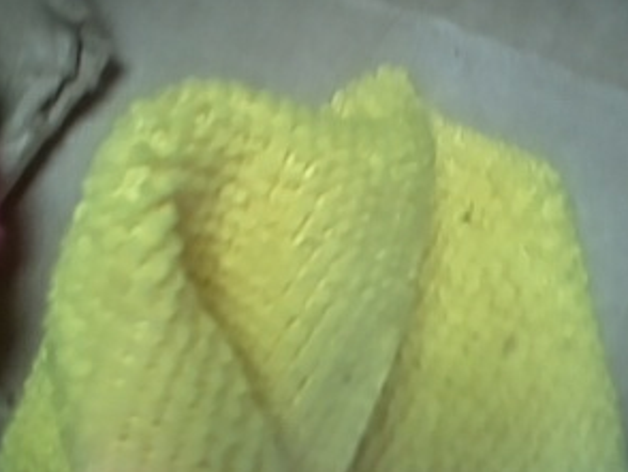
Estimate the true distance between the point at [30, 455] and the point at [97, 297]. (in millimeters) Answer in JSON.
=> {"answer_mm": 25}
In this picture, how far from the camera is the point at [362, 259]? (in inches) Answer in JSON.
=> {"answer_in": 2.4}
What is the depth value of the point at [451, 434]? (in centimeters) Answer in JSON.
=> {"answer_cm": 6.7}
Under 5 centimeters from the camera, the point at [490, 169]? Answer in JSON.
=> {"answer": false}
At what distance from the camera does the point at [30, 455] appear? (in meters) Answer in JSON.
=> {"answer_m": 0.065}
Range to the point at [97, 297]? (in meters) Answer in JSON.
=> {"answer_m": 0.050}
